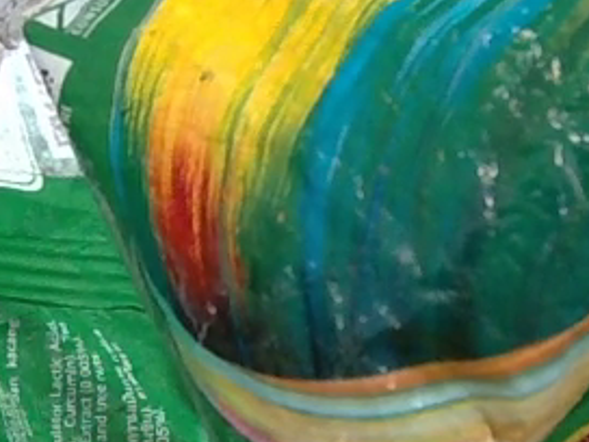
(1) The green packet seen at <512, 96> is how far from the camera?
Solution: Roughly 0.057 m from the viewpoint.
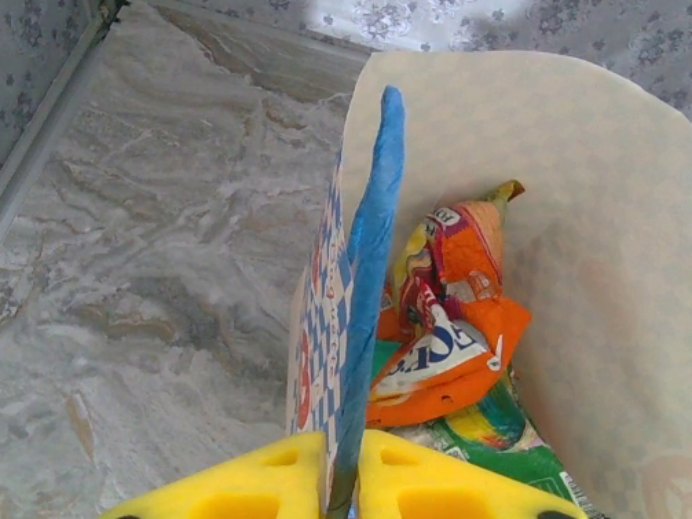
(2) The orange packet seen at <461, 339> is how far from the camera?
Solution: Roughly 0.289 m from the viewpoint.
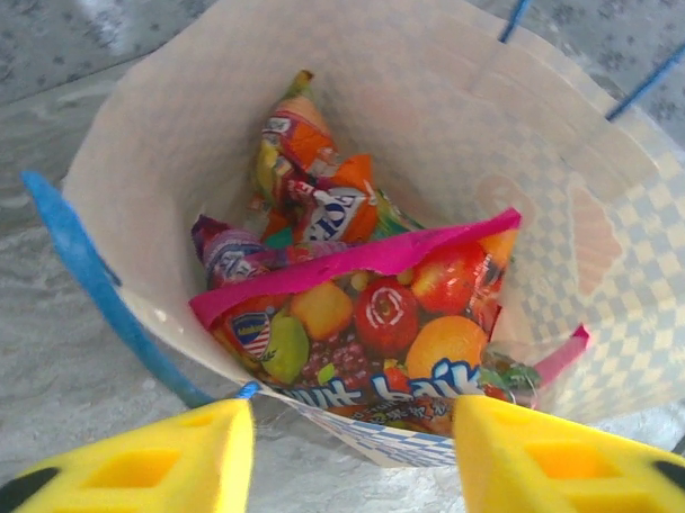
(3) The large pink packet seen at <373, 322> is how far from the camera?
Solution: Roughly 0.244 m from the viewpoint.
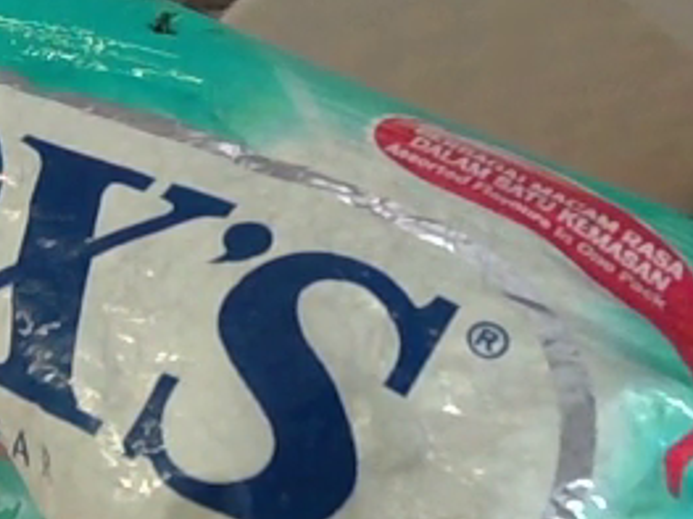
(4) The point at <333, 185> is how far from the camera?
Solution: Roughly 0.078 m from the viewpoint.
